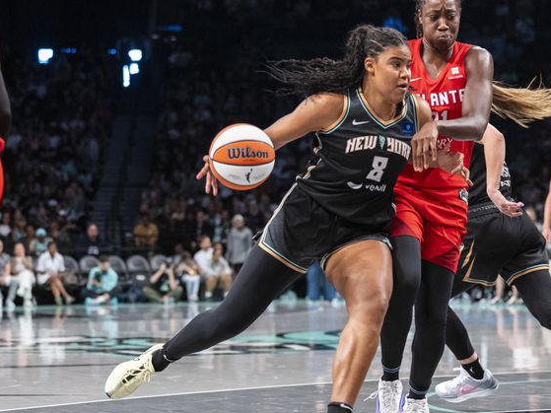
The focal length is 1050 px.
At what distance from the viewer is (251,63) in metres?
27.1

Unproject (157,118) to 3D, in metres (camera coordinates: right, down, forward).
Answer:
(-3.03, -2.25, 27.17)

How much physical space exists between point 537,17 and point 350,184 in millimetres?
22145

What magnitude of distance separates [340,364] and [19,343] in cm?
675

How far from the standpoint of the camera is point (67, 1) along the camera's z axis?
2574cm

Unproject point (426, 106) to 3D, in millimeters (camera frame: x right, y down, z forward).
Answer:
(721, -476, 5004)

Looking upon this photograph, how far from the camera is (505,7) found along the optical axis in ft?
85.0

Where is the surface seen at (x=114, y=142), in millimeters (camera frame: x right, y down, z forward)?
(-3991, -1593, 26346)

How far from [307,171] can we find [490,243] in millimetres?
1808

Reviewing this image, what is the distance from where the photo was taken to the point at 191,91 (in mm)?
27325

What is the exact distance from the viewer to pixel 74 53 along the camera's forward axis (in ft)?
86.9

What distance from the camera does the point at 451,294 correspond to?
5.77 meters

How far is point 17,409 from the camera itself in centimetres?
597

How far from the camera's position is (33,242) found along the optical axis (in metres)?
18.8

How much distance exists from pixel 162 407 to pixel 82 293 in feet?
44.2

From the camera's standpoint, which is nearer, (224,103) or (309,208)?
(309,208)

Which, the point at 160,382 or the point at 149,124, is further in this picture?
the point at 149,124

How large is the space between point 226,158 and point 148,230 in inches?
651

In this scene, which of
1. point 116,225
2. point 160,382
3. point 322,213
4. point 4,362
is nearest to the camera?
point 322,213

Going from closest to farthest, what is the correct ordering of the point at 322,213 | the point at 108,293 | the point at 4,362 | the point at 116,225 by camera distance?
the point at 322,213
the point at 4,362
the point at 108,293
the point at 116,225

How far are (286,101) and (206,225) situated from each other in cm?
569

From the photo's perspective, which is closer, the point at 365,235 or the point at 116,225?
the point at 365,235

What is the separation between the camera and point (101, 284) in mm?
19222
